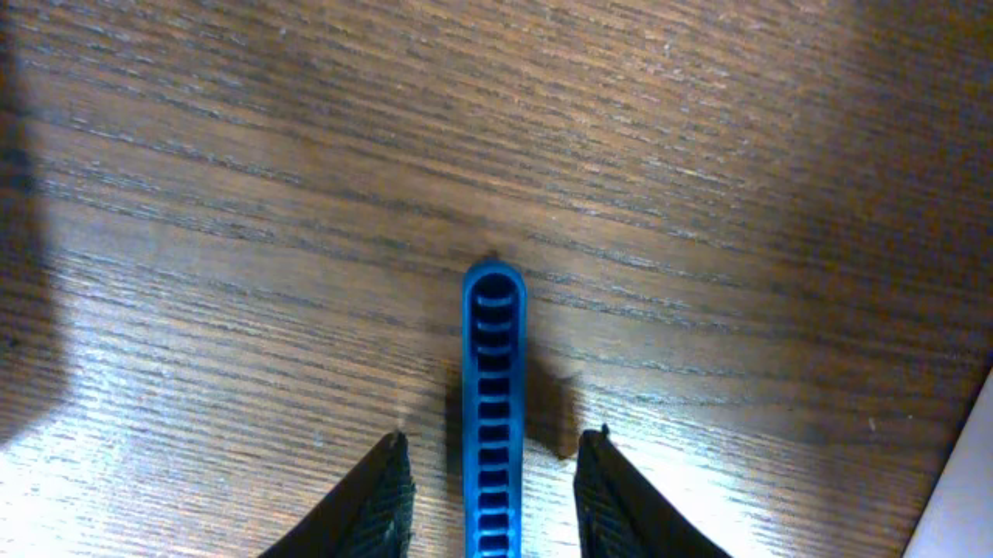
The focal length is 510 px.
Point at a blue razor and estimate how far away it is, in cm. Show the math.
Location: (495, 405)
Edges: (463, 408), (523, 408)
Size in pixels = 523 - 463 = 60 px
Physical size ≈ 1.1 cm
Distance = focal length × physical size / size in pixels = 510 × 1.1 / 60 = 9.3 cm
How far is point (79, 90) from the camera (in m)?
0.081
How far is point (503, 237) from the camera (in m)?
0.092
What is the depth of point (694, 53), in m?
0.090
